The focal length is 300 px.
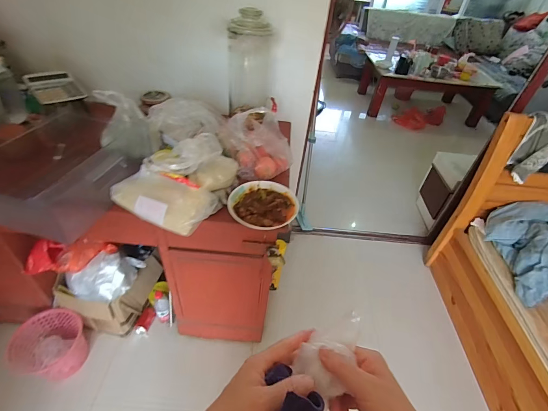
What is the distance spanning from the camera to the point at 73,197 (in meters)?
0.72

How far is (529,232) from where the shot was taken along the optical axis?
1.44 metres

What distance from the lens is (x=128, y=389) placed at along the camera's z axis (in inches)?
49.91

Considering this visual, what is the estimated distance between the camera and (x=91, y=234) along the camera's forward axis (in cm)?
119.0

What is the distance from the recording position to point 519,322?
4.171 feet

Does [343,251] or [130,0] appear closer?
[130,0]

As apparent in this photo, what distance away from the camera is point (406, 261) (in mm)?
1976

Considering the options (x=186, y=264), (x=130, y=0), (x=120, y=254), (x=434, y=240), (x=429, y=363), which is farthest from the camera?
(x=434, y=240)

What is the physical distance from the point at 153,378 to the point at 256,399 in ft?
4.22

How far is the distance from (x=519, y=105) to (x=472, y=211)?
0.57 metres

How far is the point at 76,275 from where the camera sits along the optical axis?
1.15 metres

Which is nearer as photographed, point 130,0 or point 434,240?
point 130,0

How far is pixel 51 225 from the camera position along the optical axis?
0.69 metres

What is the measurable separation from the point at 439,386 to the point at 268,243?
1347 mm

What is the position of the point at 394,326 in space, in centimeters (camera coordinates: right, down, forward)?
(69.7, 69.8, 172.6)

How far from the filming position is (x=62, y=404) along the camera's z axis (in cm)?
118.7

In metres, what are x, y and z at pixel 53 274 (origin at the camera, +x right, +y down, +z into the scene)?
(-0.911, 0.285, 1.241)

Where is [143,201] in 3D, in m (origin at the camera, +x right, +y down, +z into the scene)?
(-0.356, -0.011, 0.815)

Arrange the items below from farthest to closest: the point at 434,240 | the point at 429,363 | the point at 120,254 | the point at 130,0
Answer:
the point at 434,240
the point at 429,363
the point at 130,0
the point at 120,254

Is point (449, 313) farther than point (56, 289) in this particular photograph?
Yes

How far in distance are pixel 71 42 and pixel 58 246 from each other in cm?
105.3

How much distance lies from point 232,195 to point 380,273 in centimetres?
138.9

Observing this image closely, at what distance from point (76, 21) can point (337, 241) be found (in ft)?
6.15
